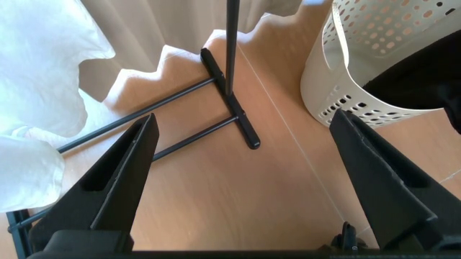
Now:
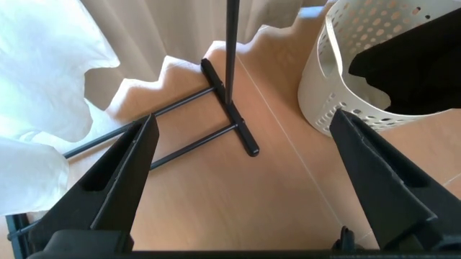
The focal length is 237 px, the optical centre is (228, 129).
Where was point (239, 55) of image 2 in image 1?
[240, 44]
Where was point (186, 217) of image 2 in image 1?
[186, 210]
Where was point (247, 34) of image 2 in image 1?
[249, 23]
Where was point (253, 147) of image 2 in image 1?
[254, 139]
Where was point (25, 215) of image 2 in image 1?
[25, 210]
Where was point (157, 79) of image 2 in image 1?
[155, 69]
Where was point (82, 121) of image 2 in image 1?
[76, 115]
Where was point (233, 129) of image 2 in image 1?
[234, 121]
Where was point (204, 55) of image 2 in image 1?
[204, 45]
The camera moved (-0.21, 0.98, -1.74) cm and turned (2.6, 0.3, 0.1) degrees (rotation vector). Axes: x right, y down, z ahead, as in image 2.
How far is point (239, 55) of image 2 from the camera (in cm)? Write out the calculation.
Same point in image 1: (240, 44)
Lens distortion: small
Without the rotation = (240, 44) rotated by (-2.6, -0.3, -0.1) degrees = (238, 56)
Disparity in x = 238 − 239 = -1 px, too small to triangulate
Depth by eye ≈ 92.7 cm
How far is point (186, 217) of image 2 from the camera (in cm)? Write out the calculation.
Same point in image 1: (186, 210)
Lens distortion: small
Without the rotation = (186, 210) rotated by (-2.6, -0.3, -0.1) degrees = (184, 222)
Disparity in y = 222 − 217 = 5 px, too small to triangulate
Depth by eye ≈ 73.9 cm
